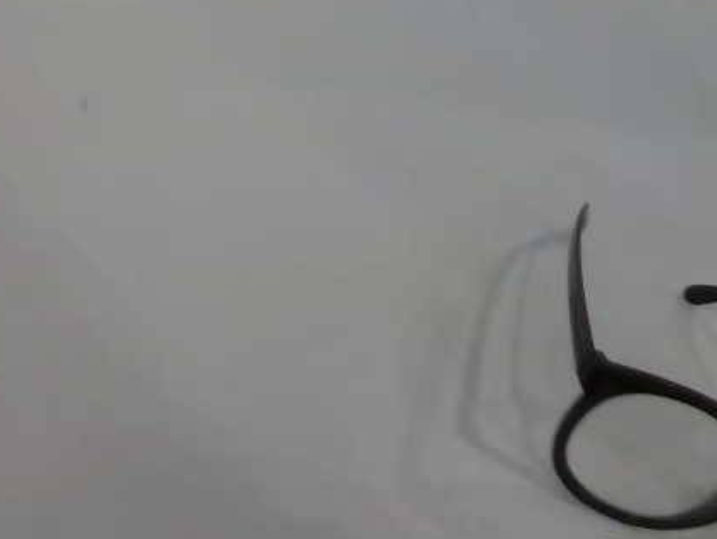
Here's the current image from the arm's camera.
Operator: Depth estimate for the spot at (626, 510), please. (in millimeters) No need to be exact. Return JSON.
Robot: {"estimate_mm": 337}
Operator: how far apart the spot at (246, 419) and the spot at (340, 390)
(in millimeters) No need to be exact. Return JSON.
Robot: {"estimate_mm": 36}
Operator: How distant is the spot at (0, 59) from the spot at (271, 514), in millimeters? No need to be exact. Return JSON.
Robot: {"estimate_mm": 195}
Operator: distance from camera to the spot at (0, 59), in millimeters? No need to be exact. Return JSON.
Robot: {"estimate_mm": 374}
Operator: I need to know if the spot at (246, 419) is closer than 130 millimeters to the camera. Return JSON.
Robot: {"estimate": false}
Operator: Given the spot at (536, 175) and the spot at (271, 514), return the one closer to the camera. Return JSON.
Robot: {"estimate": "spot at (271, 514)"}
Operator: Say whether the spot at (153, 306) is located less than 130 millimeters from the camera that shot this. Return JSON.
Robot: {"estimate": false}
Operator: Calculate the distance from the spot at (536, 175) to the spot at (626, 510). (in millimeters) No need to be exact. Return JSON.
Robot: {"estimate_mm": 173}
